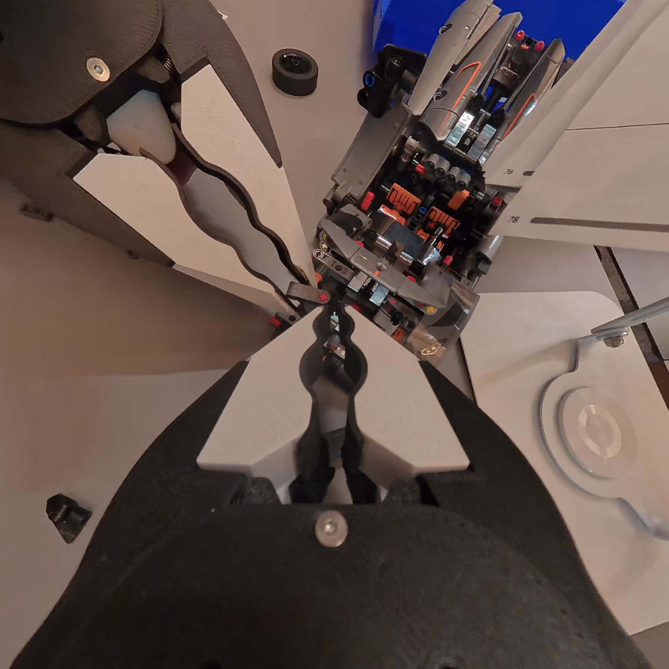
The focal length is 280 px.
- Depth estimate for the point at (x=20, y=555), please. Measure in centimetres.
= 13.3
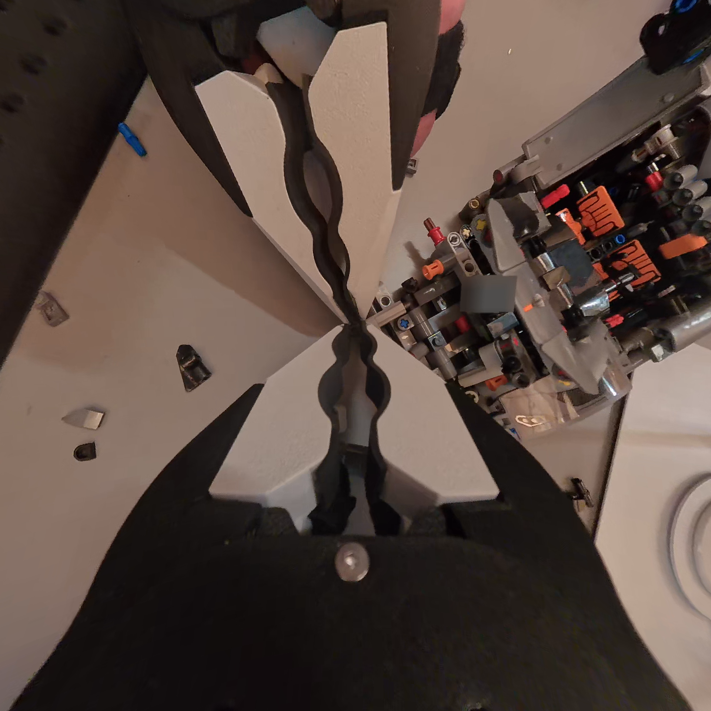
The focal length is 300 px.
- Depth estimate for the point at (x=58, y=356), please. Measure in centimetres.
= 14.7
